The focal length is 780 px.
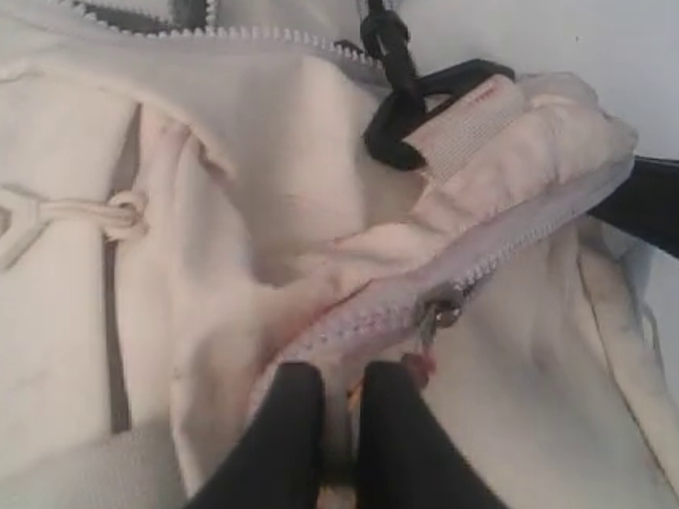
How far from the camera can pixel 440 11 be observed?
0.426m

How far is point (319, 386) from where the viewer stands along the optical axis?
0.106 m

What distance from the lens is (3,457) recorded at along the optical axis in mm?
192

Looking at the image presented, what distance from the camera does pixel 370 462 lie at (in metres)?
0.089

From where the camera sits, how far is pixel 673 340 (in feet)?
1.693

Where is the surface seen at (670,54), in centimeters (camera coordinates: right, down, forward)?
(24.2, -14.7, 56.9)

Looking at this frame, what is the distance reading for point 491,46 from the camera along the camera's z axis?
1.473 ft

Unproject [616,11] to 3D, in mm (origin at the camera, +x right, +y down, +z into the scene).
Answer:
(191, -168, 534)

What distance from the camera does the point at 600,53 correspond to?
20.30 inches

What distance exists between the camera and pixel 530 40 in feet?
1.551

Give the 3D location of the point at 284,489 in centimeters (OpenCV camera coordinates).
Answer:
(-0.6, 2.4, 8.2)

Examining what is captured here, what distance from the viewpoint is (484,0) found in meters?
0.451

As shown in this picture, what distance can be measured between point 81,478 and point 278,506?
119 millimetres
